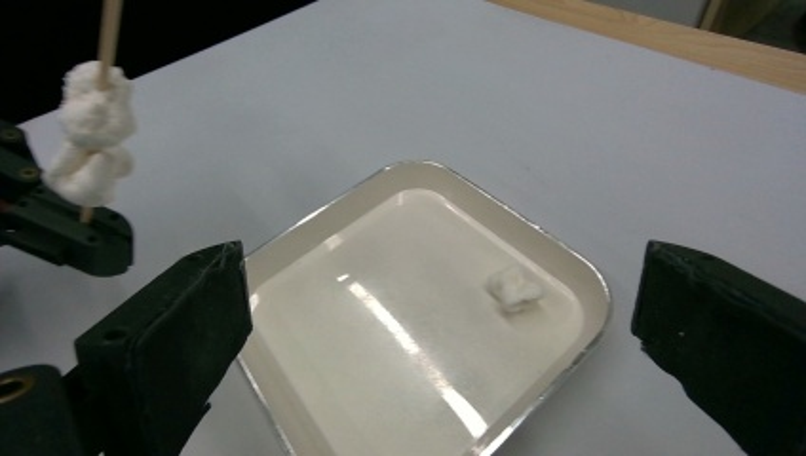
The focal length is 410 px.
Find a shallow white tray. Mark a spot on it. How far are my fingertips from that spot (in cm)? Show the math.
Where the fingertips would meet: at (435, 251), depth ~ 11.2 cm
Shallow white tray: at (396, 369), depth ~ 18.7 cm
Forward = object depth - fingertip depth = 18.7 - 11.2 = 7.5 cm
Right of the fingertips ~ -1.2 cm
Down from the fingertips ~ 5.8 cm
Distance = sqrt(forward**2 + right**2 + down**2) = sqrt(7.5**2 + (-1.2)**2 + 5.8**2) = 9.6 cm
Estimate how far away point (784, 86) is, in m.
0.286
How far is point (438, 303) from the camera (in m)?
0.207
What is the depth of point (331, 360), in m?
0.195
